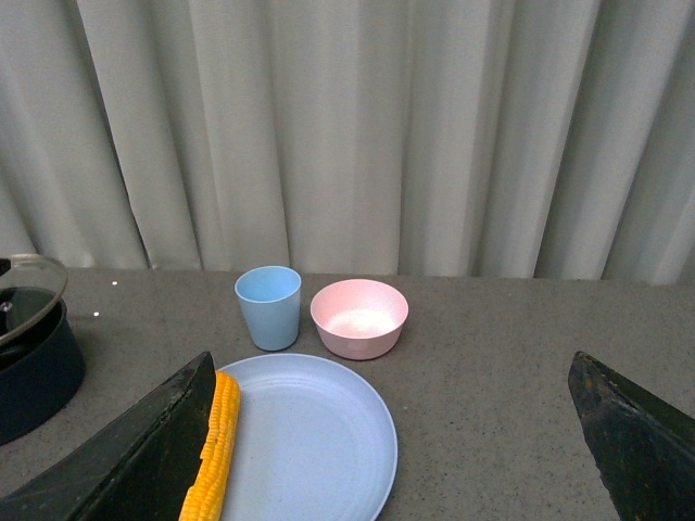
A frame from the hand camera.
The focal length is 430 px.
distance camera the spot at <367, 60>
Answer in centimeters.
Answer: Its depth is about 51.4 centimeters.
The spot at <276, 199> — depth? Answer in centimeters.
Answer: 62.1 centimeters, roughly.
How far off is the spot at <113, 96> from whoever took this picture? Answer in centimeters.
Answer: I'd estimate 52.8 centimeters.
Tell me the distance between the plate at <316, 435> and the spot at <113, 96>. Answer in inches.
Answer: My estimate is 18.4 inches.
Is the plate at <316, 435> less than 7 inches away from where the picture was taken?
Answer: No
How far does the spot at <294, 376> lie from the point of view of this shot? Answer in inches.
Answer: Its depth is about 18.6 inches.
